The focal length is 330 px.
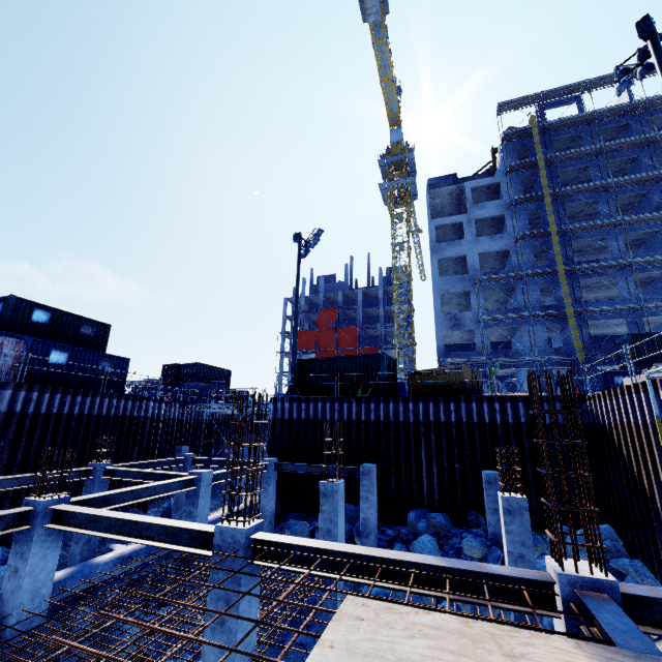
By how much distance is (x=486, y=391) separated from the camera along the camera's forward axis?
26.7 metres

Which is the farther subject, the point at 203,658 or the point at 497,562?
the point at 497,562

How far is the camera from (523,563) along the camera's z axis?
805 cm

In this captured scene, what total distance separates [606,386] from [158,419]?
100ft

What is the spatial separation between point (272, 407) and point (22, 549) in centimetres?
1298

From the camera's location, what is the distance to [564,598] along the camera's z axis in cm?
395

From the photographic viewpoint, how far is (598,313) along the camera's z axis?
2903cm

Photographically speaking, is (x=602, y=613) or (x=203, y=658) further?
(x=203, y=658)

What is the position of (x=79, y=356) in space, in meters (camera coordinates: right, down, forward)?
(-14.93, 1.50, 19.62)

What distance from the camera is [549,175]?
110ft

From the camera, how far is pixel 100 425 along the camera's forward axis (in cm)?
1802

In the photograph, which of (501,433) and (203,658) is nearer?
(203,658)

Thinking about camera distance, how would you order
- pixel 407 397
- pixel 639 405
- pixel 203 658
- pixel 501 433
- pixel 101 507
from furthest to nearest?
pixel 407 397 → pixel 501 433 → pixel 639 405 → pixel 101 507 → pixel 203 658

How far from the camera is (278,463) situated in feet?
53.2

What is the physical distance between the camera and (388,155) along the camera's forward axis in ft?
177

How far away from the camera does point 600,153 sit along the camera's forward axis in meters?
32.1

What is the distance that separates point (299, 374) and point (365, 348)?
3763cm

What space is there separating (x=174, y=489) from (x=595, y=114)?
45555 millimetres

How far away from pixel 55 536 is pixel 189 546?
3728mm

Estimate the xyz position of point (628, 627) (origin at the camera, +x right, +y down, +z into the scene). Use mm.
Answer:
(2873, 2863, 3197)

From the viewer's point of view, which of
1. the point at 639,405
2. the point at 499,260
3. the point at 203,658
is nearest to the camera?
the point at 203,658

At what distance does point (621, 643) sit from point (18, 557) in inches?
395

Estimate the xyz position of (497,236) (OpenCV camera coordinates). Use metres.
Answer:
(16.93, -9.65, 33.75)
